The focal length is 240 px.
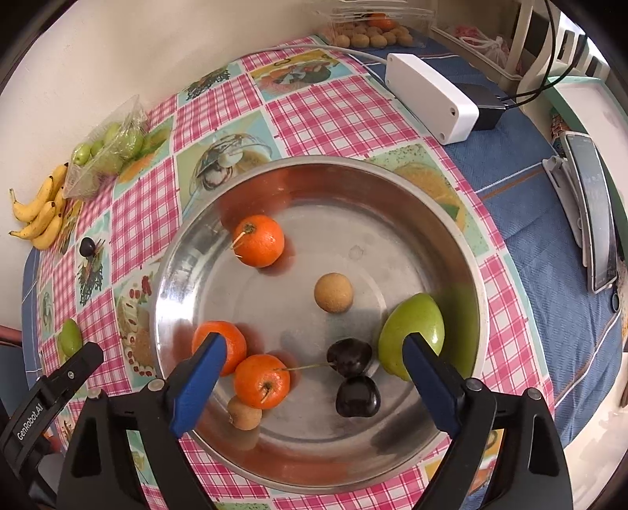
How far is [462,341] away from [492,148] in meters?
0.201

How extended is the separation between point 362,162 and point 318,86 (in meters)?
0.159

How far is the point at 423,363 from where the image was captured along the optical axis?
0.082 metres

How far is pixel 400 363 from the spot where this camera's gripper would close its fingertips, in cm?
5.2

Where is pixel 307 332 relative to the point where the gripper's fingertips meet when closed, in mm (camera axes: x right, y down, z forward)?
(-5, 8, 38)

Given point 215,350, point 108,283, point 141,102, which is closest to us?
point 215,350

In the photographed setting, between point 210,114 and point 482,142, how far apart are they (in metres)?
0.323

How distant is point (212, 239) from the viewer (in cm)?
18.2

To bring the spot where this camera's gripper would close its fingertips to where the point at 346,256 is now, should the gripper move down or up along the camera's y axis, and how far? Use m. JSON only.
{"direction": "up", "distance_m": 0.046}

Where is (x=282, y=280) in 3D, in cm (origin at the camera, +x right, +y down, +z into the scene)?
(-2.2, 0.8, 18.0)

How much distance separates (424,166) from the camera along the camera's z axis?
0.181 metres

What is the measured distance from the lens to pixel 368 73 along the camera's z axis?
0.220 m

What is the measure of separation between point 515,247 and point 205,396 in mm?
237

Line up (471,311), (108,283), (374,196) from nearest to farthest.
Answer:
1. (471,311)
2. (374,196)
3. (108,283)

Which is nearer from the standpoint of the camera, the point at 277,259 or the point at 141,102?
the point at 277,259

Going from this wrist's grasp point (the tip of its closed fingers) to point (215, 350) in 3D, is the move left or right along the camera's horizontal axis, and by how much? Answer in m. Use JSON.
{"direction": "left", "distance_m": 0.045}

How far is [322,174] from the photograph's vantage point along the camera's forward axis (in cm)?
16.6

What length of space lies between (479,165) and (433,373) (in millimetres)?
204

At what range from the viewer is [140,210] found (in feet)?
0.753

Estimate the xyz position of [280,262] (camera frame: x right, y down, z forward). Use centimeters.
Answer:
(-2.5, -0.5, 18.3)

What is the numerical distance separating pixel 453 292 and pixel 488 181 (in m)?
0.123

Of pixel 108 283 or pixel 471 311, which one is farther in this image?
pixel 108 283

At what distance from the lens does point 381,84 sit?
0.701ft

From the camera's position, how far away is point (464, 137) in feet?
0.563

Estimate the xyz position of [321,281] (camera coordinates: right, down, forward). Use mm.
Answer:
(5, 8, 153)

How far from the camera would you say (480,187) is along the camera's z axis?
0.169 m
